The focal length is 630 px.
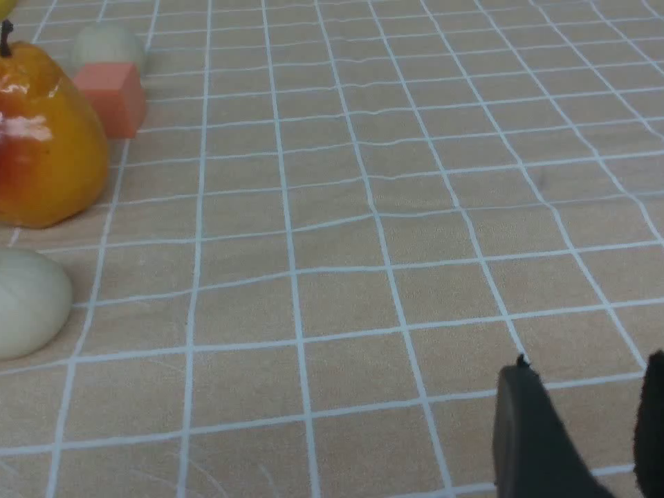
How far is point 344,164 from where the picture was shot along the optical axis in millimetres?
382

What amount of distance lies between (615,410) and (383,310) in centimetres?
10.5

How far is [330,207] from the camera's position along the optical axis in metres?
0.351

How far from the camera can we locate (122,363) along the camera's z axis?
0.271 meters

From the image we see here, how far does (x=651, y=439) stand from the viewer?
0.115 meters

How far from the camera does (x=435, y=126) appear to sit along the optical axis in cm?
41.4

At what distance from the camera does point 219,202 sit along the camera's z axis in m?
0.355

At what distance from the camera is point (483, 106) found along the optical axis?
43.3cm

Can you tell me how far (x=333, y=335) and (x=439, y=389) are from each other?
5.3 cm

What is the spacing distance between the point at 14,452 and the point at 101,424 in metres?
0.032

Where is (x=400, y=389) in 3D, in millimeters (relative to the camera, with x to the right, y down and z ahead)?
(29, 58, 261)

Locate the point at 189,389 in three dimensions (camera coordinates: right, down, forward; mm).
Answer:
(-59, 58, 261)

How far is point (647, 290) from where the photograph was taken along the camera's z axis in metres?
0.302

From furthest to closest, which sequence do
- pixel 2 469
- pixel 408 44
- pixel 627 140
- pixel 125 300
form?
pixel 408 44 > pixel 627 140 > pixel 125 300 > pixel 2 469

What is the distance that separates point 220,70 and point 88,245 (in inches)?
7.95

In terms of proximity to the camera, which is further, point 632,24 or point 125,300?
point 632,24

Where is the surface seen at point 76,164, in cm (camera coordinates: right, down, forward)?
(-13.0, -4.3, 32.0)

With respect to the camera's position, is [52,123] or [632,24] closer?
[52,123]

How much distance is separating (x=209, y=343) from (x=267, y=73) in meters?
0.257

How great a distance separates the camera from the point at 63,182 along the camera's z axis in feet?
1.042

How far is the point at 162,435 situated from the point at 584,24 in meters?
0.474

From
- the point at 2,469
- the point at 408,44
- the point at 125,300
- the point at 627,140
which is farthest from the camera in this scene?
the point at 408,44

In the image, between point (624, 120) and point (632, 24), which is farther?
point (632, 24)
